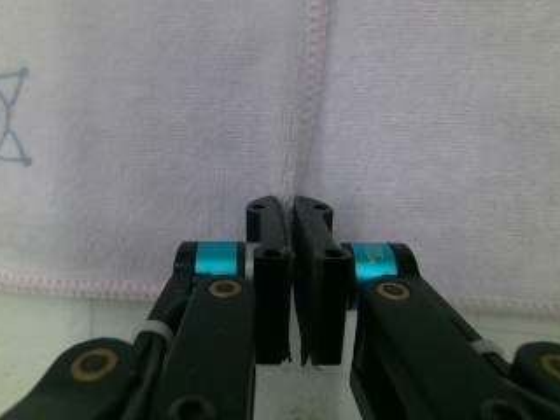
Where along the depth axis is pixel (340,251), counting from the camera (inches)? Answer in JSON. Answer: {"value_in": 3}
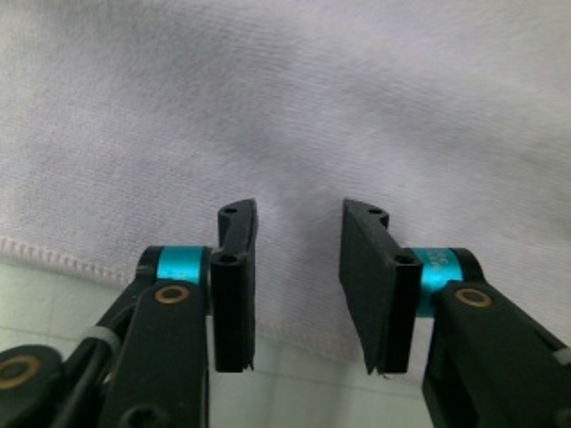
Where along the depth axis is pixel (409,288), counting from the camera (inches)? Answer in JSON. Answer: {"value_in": 3}
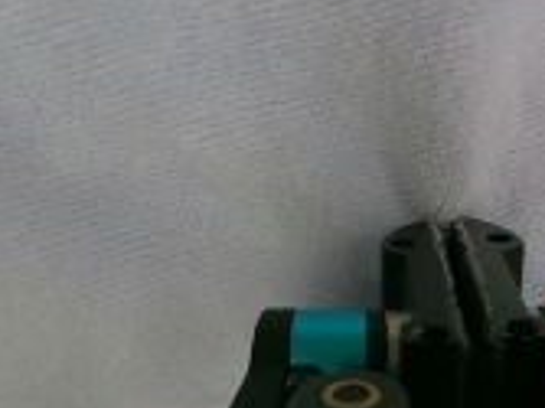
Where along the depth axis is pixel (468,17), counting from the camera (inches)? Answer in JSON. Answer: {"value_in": 4}
